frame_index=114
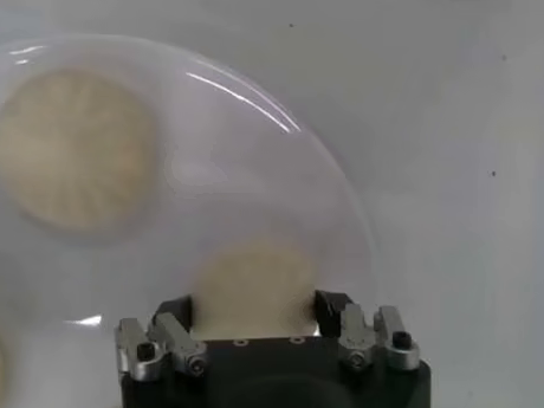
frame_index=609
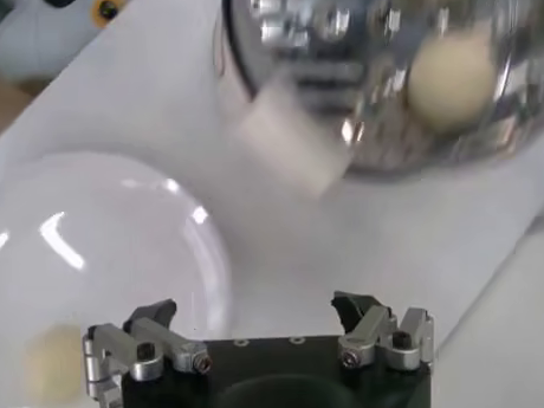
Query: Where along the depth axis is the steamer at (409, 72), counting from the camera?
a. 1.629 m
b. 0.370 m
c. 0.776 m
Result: b
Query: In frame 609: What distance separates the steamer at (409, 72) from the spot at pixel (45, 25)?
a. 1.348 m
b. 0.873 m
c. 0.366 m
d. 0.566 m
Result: b
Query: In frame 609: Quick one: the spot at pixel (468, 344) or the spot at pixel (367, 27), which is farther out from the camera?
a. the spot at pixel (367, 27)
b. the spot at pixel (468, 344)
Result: b
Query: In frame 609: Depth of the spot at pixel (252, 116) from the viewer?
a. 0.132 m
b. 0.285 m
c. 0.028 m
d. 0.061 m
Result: b
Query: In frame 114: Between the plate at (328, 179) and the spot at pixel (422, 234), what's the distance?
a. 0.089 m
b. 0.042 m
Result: a
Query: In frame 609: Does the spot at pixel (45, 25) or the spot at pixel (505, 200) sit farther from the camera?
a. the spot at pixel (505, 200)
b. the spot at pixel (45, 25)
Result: b
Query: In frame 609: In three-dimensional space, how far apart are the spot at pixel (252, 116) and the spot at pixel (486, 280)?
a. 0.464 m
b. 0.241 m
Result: a
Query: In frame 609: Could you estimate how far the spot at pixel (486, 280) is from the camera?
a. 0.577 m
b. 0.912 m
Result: a
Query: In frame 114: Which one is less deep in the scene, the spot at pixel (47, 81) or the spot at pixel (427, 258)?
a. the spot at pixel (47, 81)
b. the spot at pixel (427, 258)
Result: a
